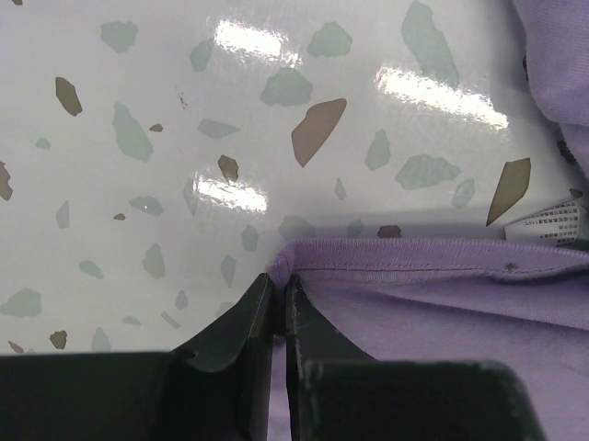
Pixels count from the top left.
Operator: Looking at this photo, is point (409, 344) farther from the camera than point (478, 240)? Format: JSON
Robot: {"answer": true}
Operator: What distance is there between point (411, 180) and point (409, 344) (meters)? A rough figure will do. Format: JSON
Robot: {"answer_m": 0.07}
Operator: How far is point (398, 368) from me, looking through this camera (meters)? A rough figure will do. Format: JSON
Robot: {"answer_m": 0.03}
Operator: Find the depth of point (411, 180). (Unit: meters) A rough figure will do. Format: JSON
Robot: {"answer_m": 0.13}
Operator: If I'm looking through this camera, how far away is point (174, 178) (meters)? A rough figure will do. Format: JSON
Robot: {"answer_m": 0.14}
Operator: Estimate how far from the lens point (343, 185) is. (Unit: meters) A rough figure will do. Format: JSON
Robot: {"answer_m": 0.14}
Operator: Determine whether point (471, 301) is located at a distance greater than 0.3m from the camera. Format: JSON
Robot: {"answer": false}
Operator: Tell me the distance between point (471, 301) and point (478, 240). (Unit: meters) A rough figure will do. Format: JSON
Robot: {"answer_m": 0.03}
